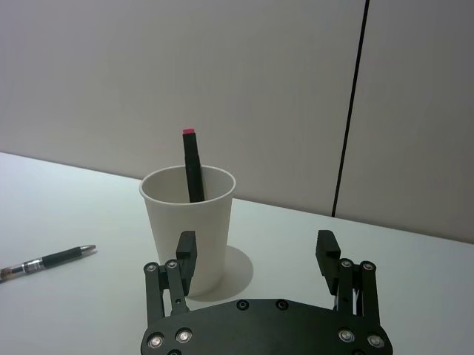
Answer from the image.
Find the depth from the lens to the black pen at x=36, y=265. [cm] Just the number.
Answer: 31.8
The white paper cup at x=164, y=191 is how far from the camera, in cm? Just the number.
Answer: 30.2
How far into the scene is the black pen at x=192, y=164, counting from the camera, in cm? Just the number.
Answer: 29.6
